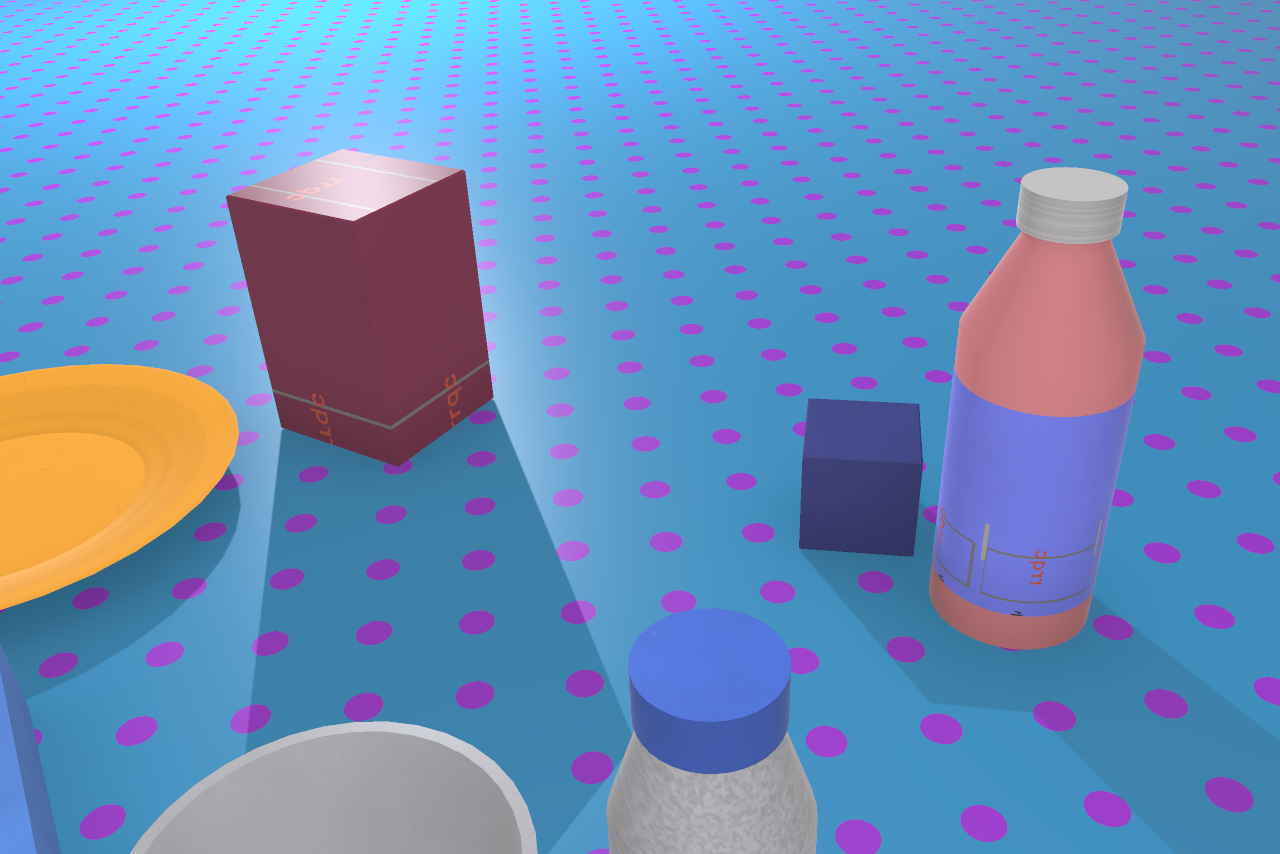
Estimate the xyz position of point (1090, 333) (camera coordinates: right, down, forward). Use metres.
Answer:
(0.134, -0.028, 0.336)

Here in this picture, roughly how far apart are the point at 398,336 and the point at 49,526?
166mm

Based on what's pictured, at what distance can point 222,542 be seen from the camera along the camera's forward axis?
0.468 m

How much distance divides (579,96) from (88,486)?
655 mm

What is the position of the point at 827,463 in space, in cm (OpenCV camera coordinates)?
(7.0, 1.4, 42.4)

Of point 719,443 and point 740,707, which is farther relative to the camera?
point 719,443

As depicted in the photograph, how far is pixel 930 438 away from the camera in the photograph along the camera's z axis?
1.684 ft

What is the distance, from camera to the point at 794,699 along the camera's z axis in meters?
0.378

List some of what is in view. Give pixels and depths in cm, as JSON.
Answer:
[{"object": "box", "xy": [366, 300], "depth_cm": 46.8}, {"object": "bottle", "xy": [1038, 419], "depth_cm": 34.7}]

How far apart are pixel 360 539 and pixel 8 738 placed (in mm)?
162

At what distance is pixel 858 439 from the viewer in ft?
1.419

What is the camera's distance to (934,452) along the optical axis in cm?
50.3

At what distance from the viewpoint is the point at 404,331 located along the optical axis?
492 mm

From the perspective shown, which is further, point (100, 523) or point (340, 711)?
point (100, 523)

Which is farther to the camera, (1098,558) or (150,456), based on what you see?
(150,456)

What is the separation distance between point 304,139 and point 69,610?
612 millimetres

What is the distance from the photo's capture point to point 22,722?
35.7cm

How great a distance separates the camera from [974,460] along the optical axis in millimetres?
368
